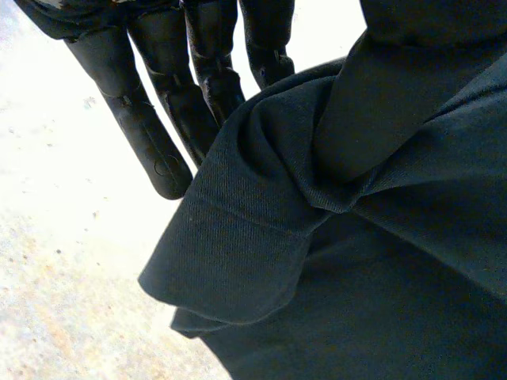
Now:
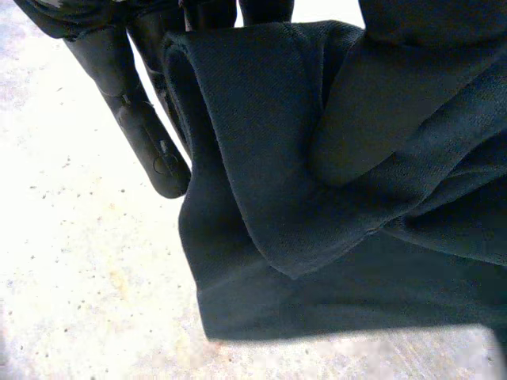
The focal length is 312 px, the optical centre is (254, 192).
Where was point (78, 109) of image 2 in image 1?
[3, 171]
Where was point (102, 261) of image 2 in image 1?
[42, 324]
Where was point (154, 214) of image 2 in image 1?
[92, 271]
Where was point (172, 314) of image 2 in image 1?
[117, 364]
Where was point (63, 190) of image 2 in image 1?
out of view
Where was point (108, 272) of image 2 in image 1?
[49, 334]
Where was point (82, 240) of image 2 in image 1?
[19, 305]
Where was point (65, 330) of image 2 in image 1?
out of view
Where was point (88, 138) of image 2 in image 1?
[16, 200]
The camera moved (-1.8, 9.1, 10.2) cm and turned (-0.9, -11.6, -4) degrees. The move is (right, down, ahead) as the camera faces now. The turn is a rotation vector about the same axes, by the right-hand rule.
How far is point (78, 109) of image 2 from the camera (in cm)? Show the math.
Match in image 1: (3, 171)
Lens distortion: small
Without the rotation = (3, 171) rotated by (0.9, 11.6, 4) degrees = (95, 156)
Parallax in y = 156 - 109 = 47 px
Pixels from centre = 156 - 192 = -36 px
Depth = (focal length · move down - pixels from centre · move ahead) / parallax = (312 · 9.1 - (-36) · 10.2) / 47 = (2839.2 - (-367.2)) / 47 = 3206.4 / 47 = 68.2 cm
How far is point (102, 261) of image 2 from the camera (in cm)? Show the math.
Match in image 1: (42, 324)
Lens distortion: small
Without the rotation = (42, 324) rotated by (0.9, 11.6, 4) degrees = (118, 293)
Parallax in y = 293 - 261 = 32 px
Pixels from centre = 293 - 192 = 101 px
Depth = (focal length · move down - pixels from centre · move ahead) / parallax = (312 · 9.1 - 101 · 10.2) / 32 = (2839.2 - 1030.2) / 32 = 1809 / 32 = 56.5 cm
